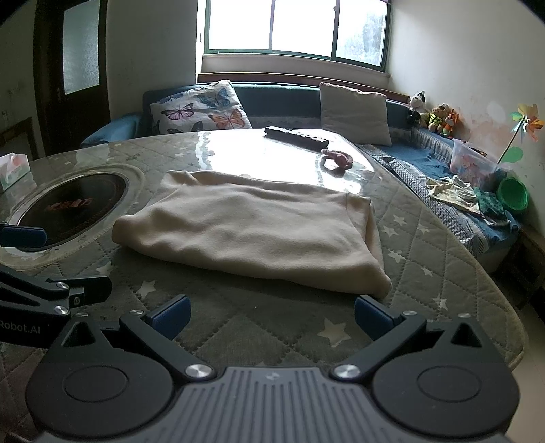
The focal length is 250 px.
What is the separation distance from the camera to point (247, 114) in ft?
5.874

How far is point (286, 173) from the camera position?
1.398ft

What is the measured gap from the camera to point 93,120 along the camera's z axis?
1.722 meters

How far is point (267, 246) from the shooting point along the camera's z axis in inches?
9.36

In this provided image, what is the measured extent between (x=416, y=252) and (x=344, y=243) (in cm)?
11.3

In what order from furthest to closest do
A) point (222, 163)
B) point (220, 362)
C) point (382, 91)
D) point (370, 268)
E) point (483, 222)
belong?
1. point (382, 91)
2. point (483, 222)
3. point (222, 163)
4. point (370, 268)
5. point (220, 362)

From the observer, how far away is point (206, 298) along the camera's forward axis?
8.32 inches

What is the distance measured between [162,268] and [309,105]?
6.431 ft

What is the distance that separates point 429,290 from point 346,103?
1.926m

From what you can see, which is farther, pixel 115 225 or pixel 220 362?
pixel 115 225

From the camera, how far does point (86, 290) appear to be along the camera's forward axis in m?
0.124

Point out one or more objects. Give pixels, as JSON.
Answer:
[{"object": "tissue box", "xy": [14, 167]}]

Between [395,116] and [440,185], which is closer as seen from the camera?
[440,185]

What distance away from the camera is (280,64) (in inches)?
86.27

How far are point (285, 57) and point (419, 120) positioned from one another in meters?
1.470

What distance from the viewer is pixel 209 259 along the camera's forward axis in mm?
226

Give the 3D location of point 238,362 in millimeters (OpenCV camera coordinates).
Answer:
(-24, 91, 168)

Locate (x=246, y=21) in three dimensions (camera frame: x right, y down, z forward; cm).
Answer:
(-27.5, -227.3, 196.6)
